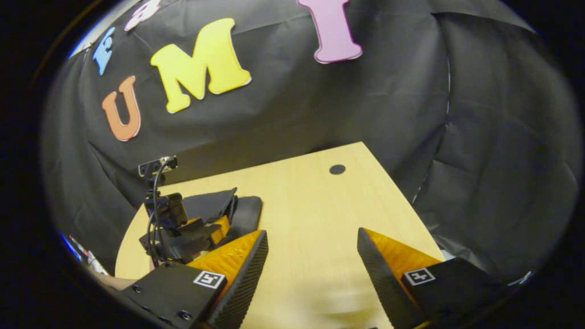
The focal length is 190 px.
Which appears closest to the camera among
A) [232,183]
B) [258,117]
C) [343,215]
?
[343,215]

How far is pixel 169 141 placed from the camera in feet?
2.069

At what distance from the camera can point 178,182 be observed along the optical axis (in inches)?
31.39

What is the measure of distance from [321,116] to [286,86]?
0.171m

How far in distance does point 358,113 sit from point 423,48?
40.6cm

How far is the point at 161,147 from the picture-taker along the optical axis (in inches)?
25.29

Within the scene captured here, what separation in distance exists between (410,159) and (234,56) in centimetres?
80.7

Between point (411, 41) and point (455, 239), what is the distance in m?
1.130

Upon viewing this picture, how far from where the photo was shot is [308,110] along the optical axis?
1.919 feet

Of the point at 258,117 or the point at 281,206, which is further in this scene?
the point at 258,117

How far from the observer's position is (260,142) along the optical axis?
2.170ft

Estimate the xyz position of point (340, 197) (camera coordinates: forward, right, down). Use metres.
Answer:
(0.472, 0.128, 0.102)

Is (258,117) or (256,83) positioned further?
(258,117)

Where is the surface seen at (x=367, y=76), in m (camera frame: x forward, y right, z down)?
(0.506, 0.245, -0.333)

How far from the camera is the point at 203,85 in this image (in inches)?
20.13

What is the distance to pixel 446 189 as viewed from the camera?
2.105ft

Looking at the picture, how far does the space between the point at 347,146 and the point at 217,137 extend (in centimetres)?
49.6

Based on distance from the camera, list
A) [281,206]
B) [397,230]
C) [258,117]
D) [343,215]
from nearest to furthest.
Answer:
[397,230]
[343,215]
[281,206]
[258,117]

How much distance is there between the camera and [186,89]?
0.516m

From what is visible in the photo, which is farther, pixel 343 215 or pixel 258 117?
pixel 258 117

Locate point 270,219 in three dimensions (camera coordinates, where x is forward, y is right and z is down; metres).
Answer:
(0.475, -0.062, 0.171)

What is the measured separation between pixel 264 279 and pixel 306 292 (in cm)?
9.9

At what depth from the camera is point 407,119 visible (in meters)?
0.568
